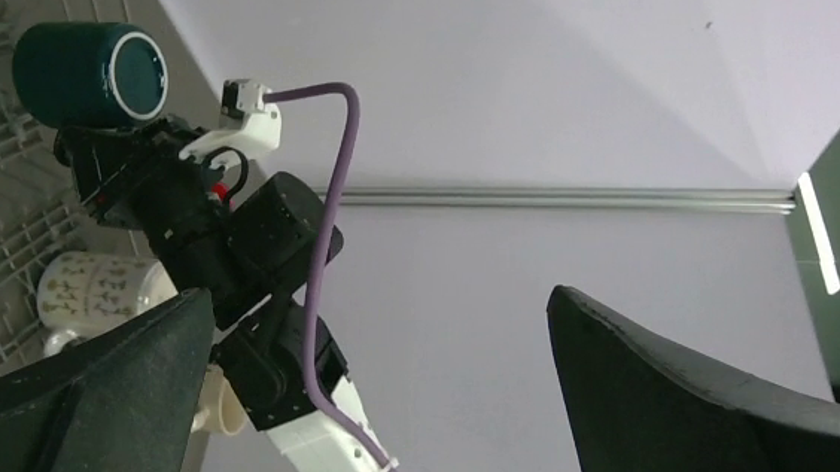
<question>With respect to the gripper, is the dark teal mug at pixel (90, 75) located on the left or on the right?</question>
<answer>left</answer>
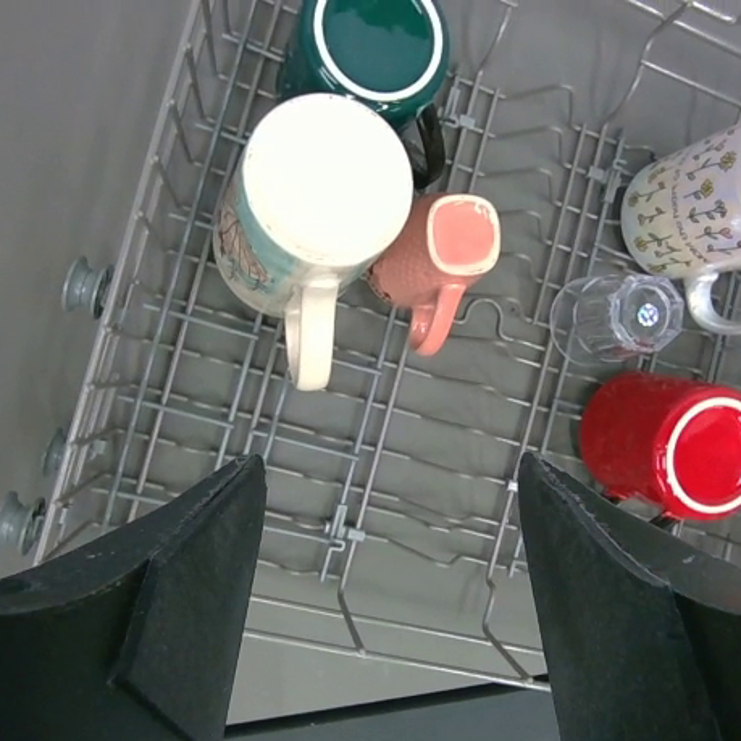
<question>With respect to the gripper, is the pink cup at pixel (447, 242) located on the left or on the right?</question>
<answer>right</answer>
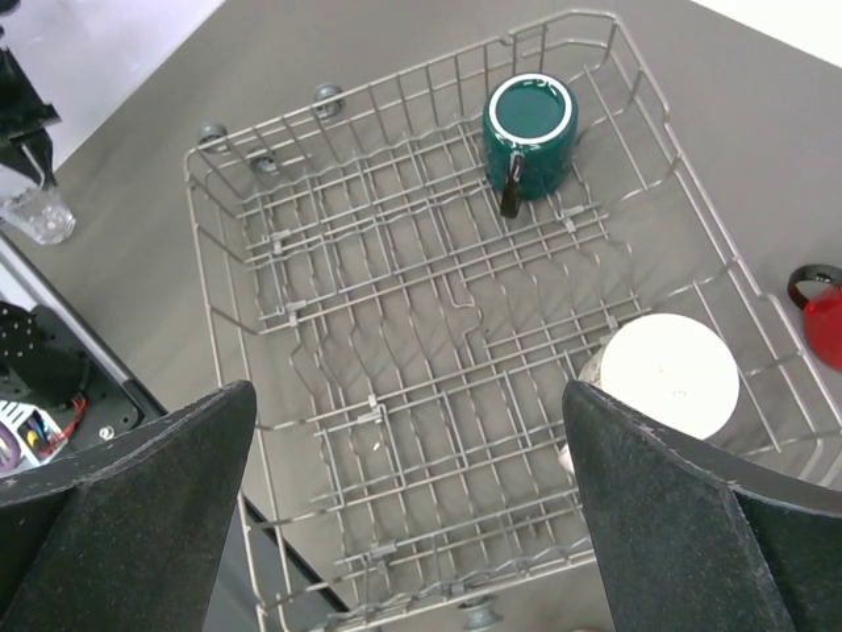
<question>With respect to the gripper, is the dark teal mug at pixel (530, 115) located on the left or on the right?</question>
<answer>right</answer>
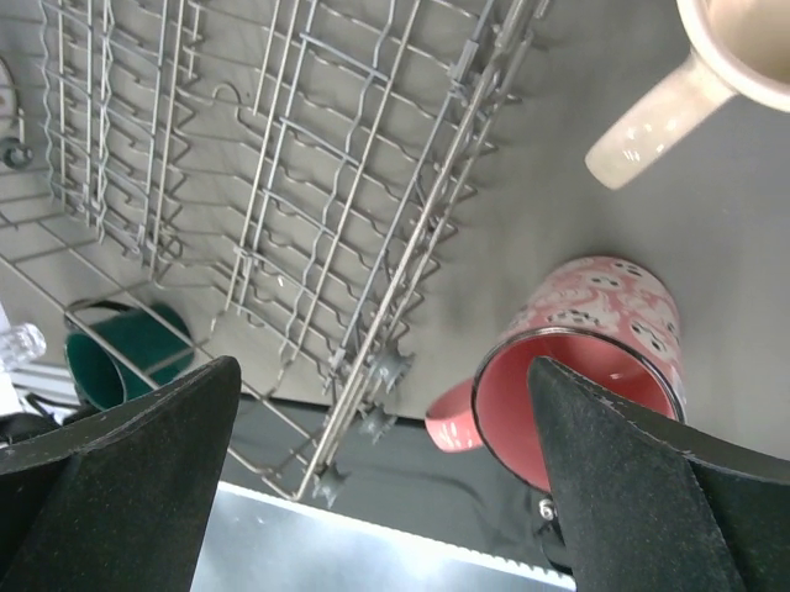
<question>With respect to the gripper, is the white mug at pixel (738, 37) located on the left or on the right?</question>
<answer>right</answer>
